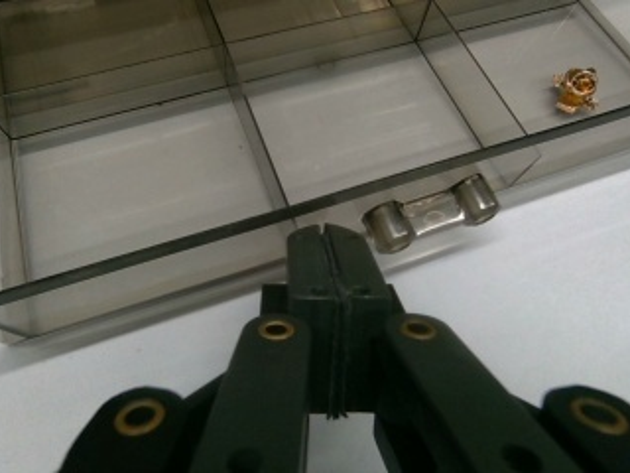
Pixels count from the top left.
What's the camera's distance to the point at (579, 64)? about 17 centimeters
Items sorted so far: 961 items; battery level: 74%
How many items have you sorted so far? I have sorted 961 items so far.
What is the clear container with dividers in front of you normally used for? It is normally used for storing small items and keeping them sorted in separate compartments.
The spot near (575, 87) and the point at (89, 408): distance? about 18 centimeters
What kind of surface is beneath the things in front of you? They are on a plain, white surface.
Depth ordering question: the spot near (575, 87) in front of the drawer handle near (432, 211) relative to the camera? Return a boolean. false
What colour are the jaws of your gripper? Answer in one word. Black
